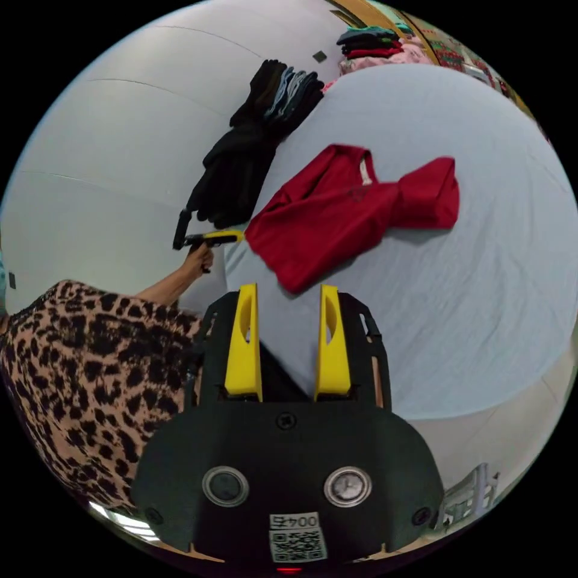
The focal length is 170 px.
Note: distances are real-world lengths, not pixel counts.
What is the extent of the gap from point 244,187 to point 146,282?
0.783 meters

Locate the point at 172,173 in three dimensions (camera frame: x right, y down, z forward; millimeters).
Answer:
(-634, -649, 631)

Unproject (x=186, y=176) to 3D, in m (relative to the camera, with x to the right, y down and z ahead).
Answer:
(-0.575, -0.650, 0.688)

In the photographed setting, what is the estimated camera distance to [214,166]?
0.502m

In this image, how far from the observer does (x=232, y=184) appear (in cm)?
58.0

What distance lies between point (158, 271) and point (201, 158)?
0.697 meters

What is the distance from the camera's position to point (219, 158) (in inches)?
19.63

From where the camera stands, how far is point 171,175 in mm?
635

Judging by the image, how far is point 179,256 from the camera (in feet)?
2.888

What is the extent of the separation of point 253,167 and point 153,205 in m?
0.583

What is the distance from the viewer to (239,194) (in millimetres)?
619

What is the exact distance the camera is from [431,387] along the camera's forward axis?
0.523ft

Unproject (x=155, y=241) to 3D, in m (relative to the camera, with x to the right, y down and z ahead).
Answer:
(-0.769, -0.303, 0.747)

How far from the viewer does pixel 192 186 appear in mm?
738

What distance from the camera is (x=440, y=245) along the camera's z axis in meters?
0.180
